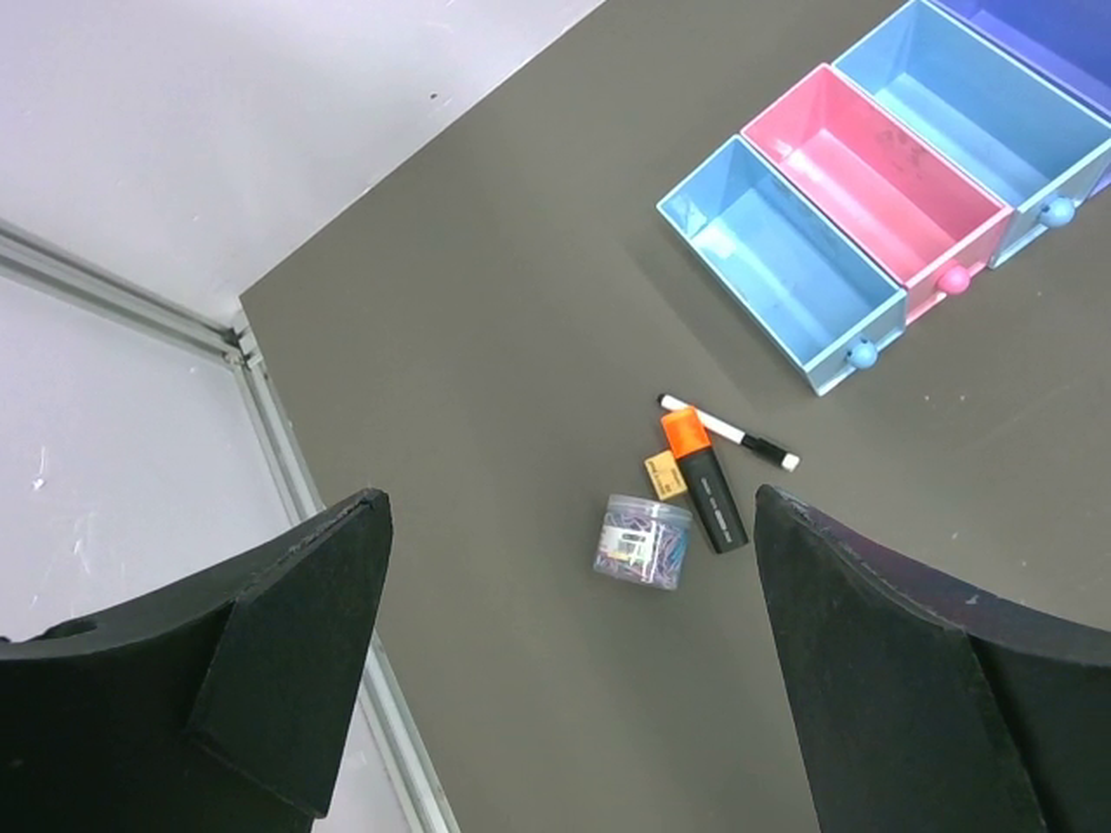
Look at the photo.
Question: If the picture stays fixed, which way must the frame move to put the pink bin at [927, 224] in the centre, left or right?
Answer: Right

Question: Suppose someone pokes the pink bin at [927, 224] so it slides left in the picture; does it go toward the centre or away from the centre of the frame?
Answer: Toward the centre

